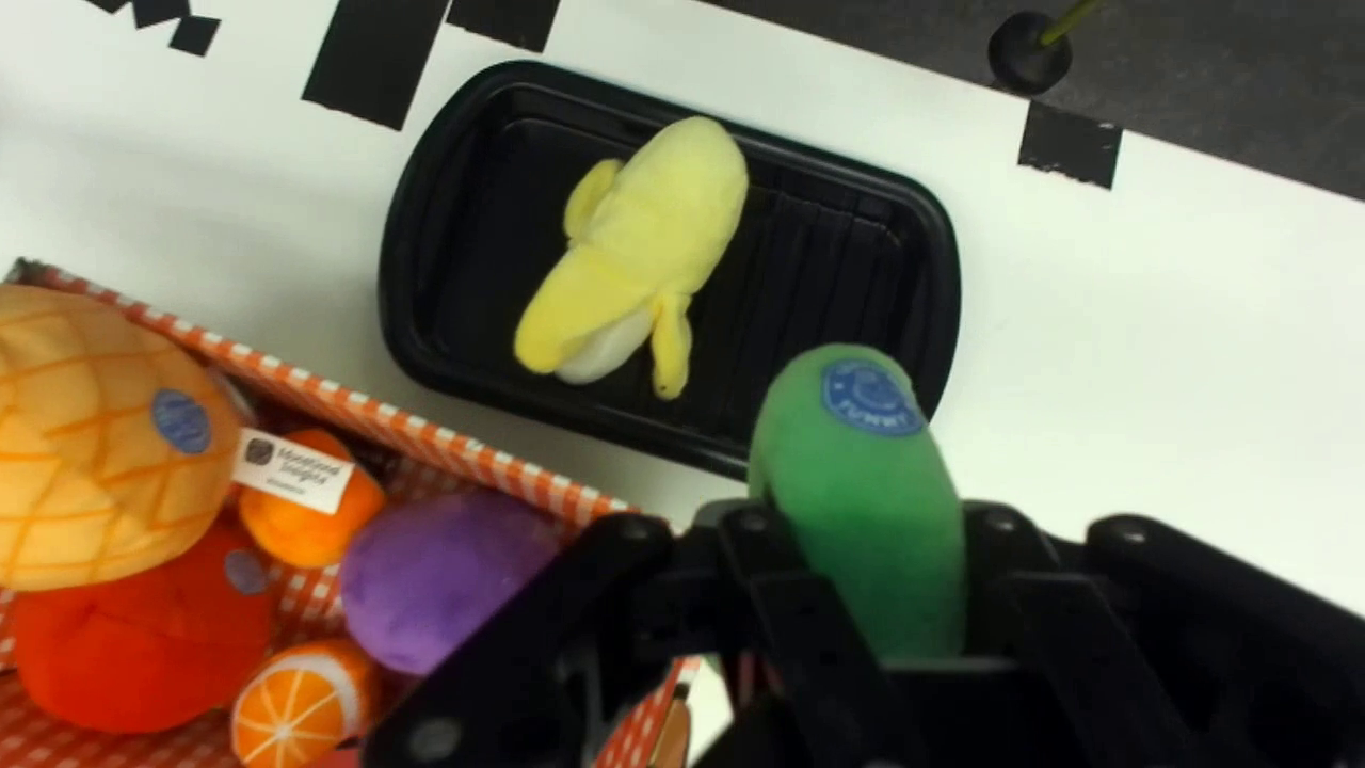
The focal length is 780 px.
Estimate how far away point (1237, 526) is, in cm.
38.2
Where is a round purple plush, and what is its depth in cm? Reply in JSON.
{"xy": [448, 553], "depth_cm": 29.1}
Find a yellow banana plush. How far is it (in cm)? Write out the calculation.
Position in the image: (652, 211)
Opposite edges: (594, 378), (677, 122)
Apparent size = sqrt((677 - 594)^2 + (378 - 122)^2) = 269 px
Physical size: about 11.4 cm
Distance from the camera = focal length * physical size / apparent size = 780 * 11.4 / 269 = 33.1 cm
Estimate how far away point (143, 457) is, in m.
0.234
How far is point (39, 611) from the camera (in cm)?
26.6
